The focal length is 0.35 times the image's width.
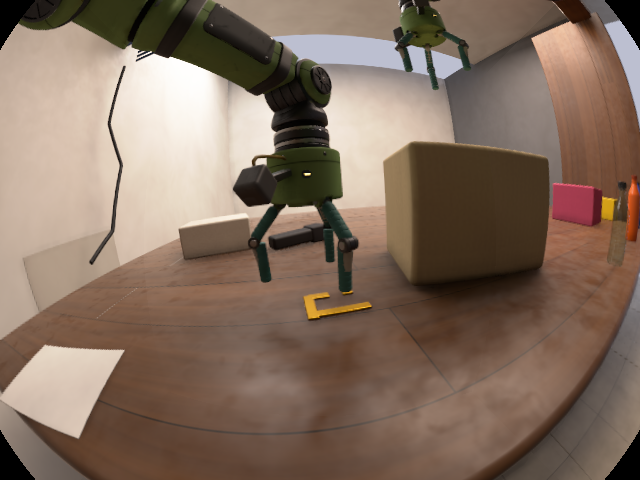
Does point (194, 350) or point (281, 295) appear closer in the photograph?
point (194, 350)

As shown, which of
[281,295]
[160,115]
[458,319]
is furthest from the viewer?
[160,115]

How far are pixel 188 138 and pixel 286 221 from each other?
126.6cm

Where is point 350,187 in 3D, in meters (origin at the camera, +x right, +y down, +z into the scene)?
(0.425, -0.732, 3.053)

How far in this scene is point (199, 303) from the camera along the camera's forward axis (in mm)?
289

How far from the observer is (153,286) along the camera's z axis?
13.87 inches

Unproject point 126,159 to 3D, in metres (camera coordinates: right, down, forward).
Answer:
(-0.990, -0.412, 0.793)

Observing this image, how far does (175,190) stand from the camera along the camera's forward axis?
4.434 ft

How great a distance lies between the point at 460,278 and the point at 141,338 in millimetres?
434

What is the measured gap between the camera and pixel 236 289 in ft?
1.106

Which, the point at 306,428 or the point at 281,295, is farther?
the point at 281,295

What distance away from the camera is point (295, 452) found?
89mm

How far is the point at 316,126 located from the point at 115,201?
80.9cm

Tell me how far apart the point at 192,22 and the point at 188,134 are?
189.6 cm

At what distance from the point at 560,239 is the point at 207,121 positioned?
2.731m

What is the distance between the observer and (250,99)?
2.626 meters

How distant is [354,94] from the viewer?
276.5 cm

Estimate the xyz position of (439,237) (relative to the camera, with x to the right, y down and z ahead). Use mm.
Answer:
(159, -3, 270)

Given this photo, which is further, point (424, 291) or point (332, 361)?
point (424, 291)

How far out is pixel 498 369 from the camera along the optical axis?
0.392ft

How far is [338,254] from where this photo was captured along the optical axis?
21.2 centimetres

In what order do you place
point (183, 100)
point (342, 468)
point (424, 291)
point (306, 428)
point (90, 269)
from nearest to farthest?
point (342, 468) < point (306, 428) < point (424, 291) < point (90, 269) < point (183, 100)

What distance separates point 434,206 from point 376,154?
3.047 metres
